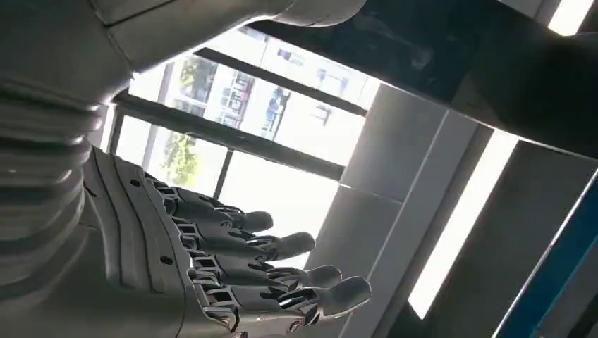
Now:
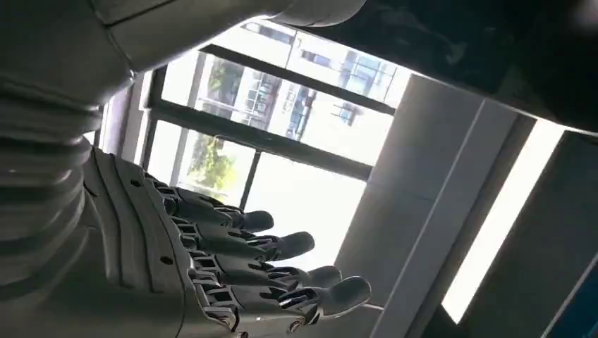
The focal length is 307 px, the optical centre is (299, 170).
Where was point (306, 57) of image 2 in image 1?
[282, 55]
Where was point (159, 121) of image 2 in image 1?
[125, 116]
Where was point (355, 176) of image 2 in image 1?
[327, 176]
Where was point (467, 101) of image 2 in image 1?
[435, 106]
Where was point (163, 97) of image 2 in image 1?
[130, 92]
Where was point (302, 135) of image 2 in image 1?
[276, 134]
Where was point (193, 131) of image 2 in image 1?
[163, 128]
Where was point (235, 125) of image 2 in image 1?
[207, 123]
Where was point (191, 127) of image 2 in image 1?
[160, 124]
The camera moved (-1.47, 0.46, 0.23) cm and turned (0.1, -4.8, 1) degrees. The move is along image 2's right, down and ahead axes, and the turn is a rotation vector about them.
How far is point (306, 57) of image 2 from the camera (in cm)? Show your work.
Same point in image 1: (282, 55)
Lens distortion: small
Without the rotation = (282, 55) rotated by (-0.1, 4.8, -1) degrees = (306, 56)
Disparity in y = 56 − 57 = -1 px, too small to triangulate
Depth by eye ≈ 278.0 cm
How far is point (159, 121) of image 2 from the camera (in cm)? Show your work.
Same point in image 1: (125, 116)
Lens distortion: small
Without the rotation = (125, 116) rotated by (-0.1, 4.8, -1) degrees = (157, 122)
Disparity in x = 157 − 159 = -2 px, too small to triangulate
Depth by eye ≈ 291.6 cm
